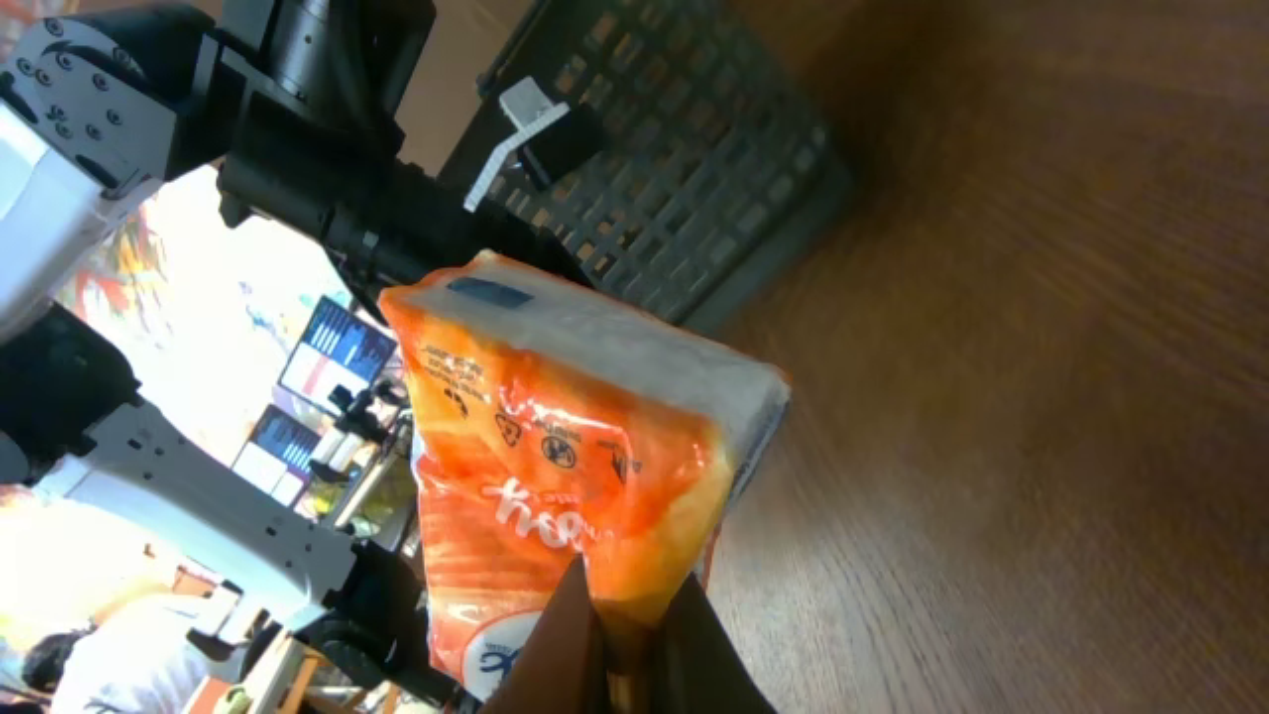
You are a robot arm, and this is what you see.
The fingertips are 188 mm off the work surface.
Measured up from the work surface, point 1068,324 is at 0 mm.
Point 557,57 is 253 mm above the work surface.
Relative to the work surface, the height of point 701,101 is 150 mm.
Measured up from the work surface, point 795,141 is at 71 mm.
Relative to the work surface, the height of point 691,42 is 184 mm.
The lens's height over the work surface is 236 mm.
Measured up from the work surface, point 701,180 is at 109 mm.
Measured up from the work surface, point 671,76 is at 179 mm.
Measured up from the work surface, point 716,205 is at 85 mm.
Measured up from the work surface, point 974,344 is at 0 mm.
